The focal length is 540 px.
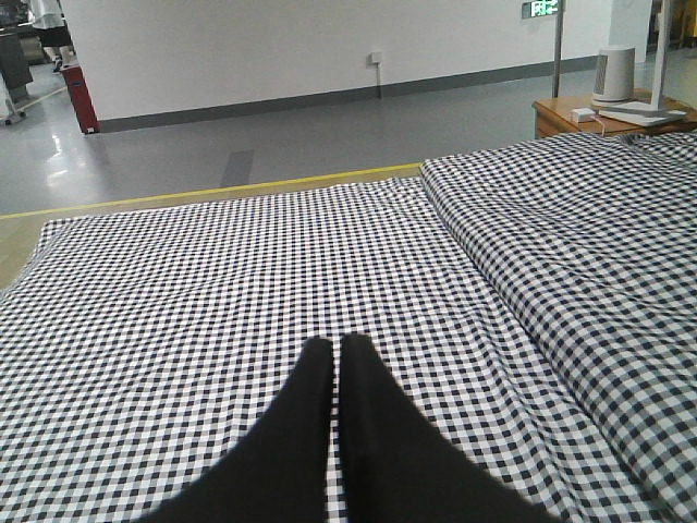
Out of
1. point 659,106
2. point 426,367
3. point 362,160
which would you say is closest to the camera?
point 426,367

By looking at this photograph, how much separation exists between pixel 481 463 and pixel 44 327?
819 mm

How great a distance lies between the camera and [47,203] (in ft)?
10.565

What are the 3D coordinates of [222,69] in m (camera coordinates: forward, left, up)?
(4.374, 0.903, 1.376)

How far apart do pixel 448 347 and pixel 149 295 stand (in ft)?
1.966

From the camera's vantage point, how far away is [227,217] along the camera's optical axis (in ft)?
4.593

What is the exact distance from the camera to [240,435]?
2.309ft

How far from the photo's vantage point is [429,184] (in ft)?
4.336

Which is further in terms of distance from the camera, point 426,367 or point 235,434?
point 426,367

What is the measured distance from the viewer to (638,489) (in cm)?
56.9

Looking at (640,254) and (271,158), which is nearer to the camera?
(640,254)

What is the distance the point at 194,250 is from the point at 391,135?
2515 millimetres

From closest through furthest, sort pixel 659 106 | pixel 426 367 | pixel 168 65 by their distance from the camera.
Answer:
1. pixel 426 367
2. pixel 659 106
3. pixel 168 65

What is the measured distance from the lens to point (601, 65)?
5.901 feet

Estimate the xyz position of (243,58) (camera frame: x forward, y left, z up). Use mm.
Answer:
(4346, 731, 1455)

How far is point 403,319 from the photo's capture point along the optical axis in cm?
89.6

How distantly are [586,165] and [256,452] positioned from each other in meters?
1.246

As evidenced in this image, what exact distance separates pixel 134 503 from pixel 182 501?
676 mm

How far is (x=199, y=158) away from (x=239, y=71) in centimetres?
113.5

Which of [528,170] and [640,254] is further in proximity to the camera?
[528,170]

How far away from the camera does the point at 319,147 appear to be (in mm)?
3497

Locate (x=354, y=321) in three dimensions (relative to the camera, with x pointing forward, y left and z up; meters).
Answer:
(0.906, -0.033, -0.139)

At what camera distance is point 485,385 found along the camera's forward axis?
0.737 metres
